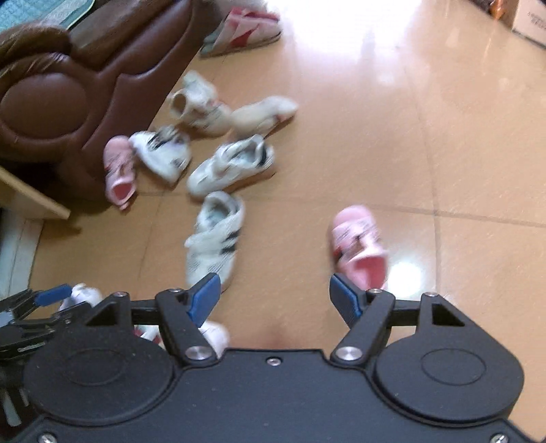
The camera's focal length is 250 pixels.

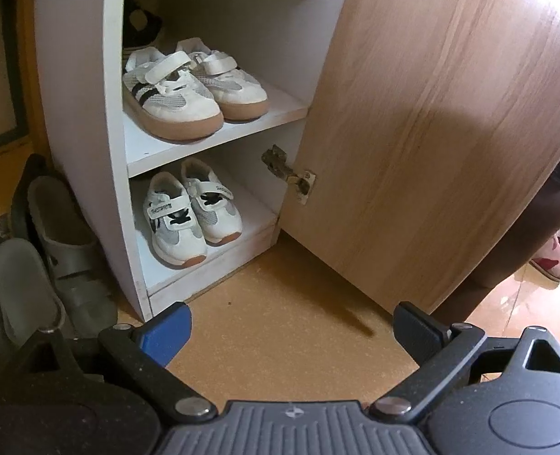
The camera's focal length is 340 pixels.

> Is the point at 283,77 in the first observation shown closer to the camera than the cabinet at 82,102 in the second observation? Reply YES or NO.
NO
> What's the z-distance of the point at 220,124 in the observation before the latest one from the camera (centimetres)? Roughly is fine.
47 cm
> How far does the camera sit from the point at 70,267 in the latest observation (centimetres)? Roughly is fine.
43 cm
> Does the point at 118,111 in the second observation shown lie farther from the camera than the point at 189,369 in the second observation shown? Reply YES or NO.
NO
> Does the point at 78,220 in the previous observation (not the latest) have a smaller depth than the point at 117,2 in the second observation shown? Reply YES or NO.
NO
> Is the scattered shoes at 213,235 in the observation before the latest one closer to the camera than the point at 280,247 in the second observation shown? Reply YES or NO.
YES
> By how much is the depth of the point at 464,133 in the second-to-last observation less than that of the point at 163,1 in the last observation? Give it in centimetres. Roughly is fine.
18 cm
